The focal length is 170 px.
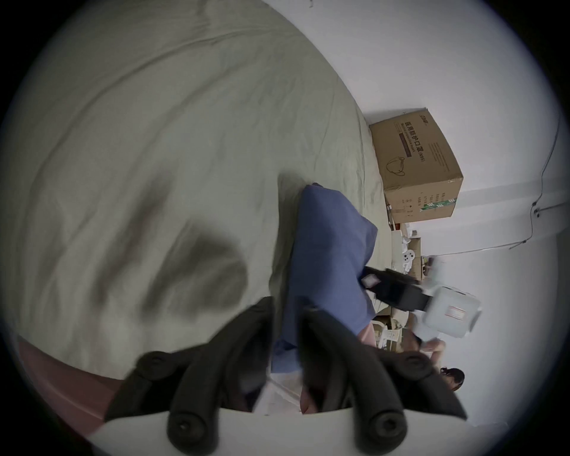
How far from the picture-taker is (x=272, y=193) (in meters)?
0.17

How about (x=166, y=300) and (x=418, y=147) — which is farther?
(x=418, y=147)

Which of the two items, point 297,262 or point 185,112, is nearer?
point 185,112

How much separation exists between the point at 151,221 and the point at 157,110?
0.09 m

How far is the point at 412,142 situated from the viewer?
755 mm

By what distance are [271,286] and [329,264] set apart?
0.199ft

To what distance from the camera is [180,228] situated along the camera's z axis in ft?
0.32

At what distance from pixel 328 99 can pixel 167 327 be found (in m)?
0.55

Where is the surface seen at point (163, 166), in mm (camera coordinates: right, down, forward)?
(-82, -42, 90)

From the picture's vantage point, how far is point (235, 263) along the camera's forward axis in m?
0.13

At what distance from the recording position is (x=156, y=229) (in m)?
0.09

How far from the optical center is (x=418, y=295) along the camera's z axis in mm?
181

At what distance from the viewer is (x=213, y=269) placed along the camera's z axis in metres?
0.11

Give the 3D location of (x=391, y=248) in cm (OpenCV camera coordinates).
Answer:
(57.4, 10.6, 79.8)

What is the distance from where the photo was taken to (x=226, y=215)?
0.12 metres

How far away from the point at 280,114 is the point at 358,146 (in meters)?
0.43

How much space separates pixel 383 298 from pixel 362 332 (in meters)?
0.23

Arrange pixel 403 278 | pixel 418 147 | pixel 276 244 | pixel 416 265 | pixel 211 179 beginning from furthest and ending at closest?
pixel 416 265 > pixel 418 147 > pixel 403 278 > pixel 276 244 > pixel 211 179

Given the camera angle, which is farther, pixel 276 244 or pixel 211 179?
pixel 276 244

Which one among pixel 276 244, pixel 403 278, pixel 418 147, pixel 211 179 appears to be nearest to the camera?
pixel 211 179

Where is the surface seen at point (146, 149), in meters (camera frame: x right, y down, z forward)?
(-0.093, -0.053, 0.079)

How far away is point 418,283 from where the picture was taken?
19.1 cm
